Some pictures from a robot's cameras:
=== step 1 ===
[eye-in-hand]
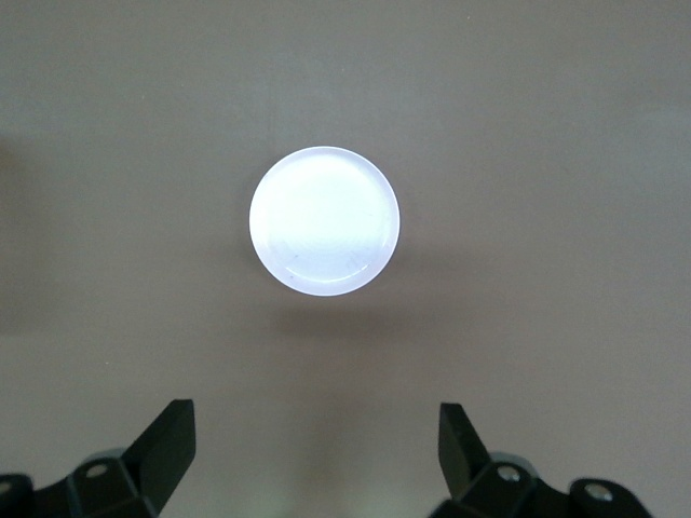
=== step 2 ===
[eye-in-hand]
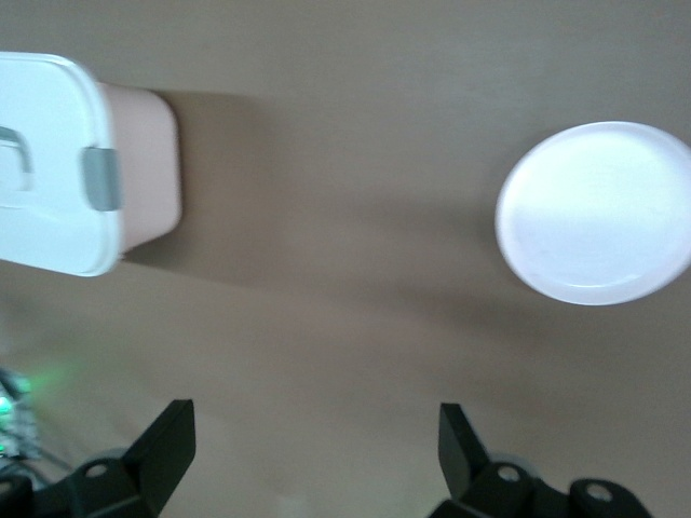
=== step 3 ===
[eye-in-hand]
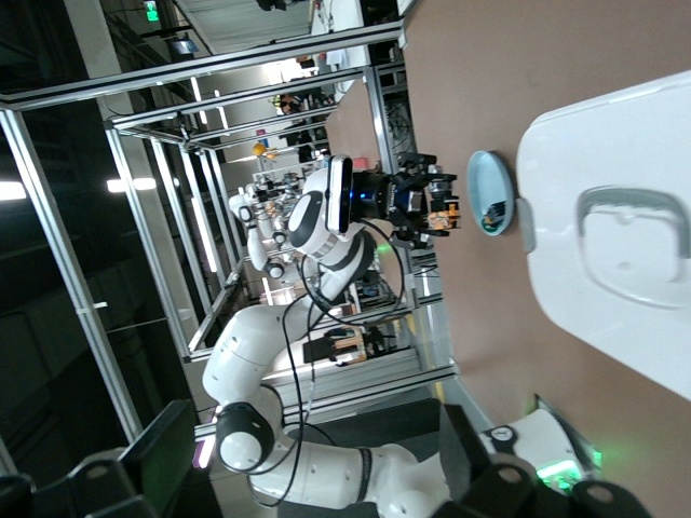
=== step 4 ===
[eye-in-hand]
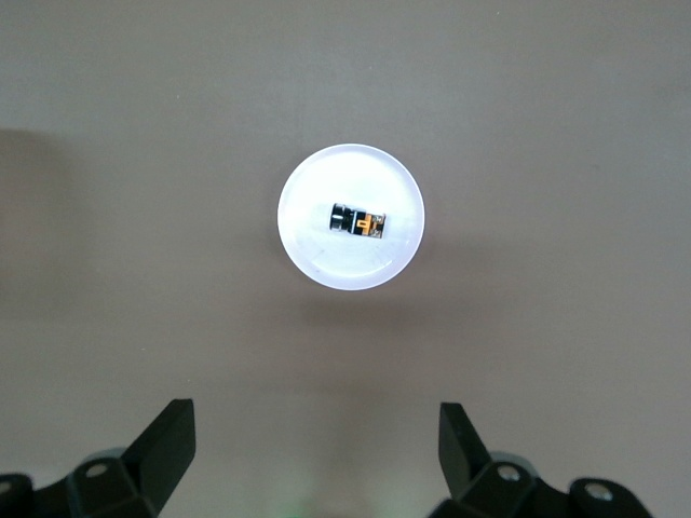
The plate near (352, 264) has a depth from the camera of 54.4 cm.
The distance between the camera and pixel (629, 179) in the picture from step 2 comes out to 39.8 cm.
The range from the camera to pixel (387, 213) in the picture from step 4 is 52.7 cm.
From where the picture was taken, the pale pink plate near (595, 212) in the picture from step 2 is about 41.6 cm away.
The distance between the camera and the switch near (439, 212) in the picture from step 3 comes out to 57.6 cm.
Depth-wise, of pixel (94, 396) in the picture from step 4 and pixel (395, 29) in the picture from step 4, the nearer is pixel (395, 29) in the picture from step 4.
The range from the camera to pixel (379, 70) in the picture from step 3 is 195.0 cm.
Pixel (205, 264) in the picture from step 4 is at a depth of 55.8 cm.
